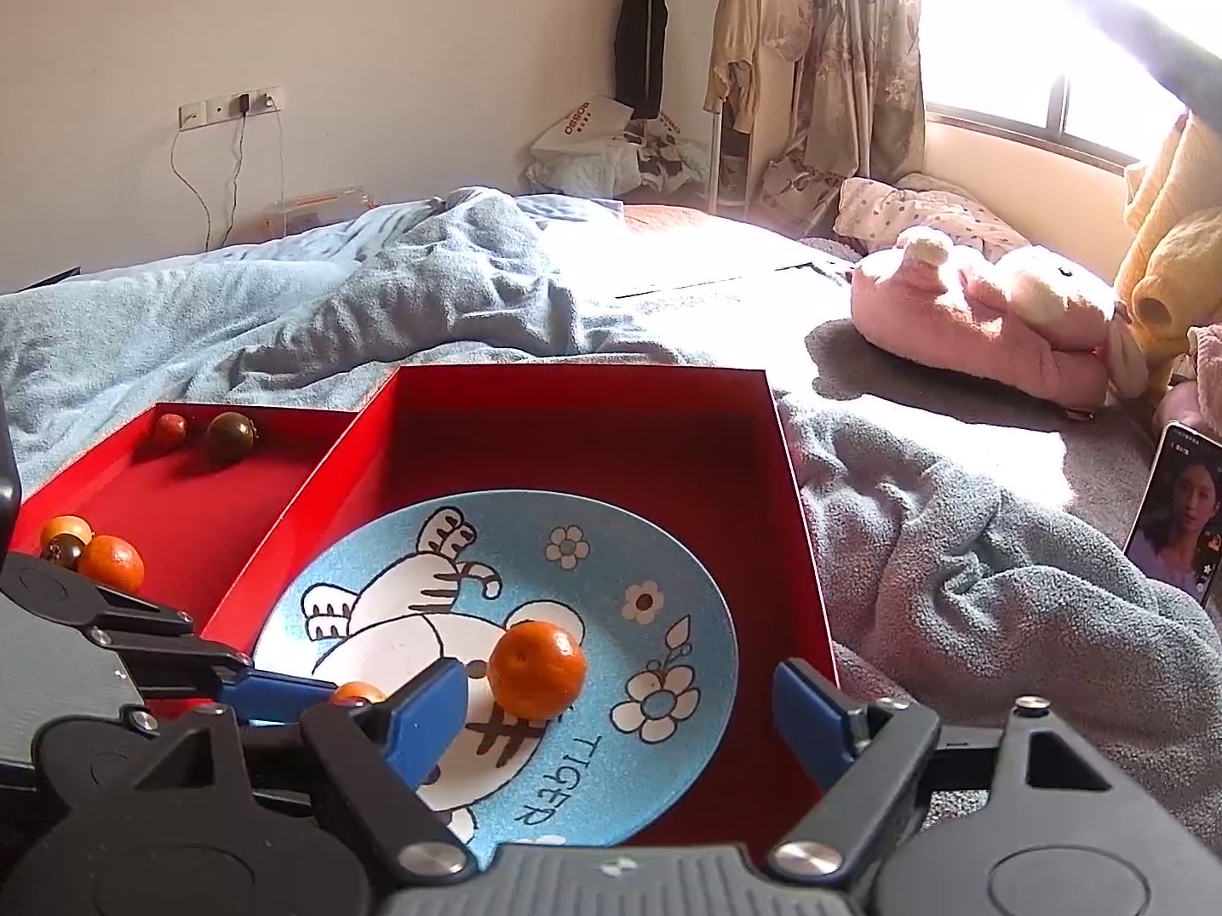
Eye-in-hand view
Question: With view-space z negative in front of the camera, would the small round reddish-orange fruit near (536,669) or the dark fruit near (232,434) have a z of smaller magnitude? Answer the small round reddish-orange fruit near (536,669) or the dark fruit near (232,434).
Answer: the small round reddish-orange fruit

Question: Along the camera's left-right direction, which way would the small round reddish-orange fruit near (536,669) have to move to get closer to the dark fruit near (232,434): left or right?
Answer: left

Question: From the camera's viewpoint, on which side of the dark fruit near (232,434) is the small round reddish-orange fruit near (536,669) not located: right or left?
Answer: left

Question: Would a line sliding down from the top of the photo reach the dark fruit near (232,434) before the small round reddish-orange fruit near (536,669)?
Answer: yes

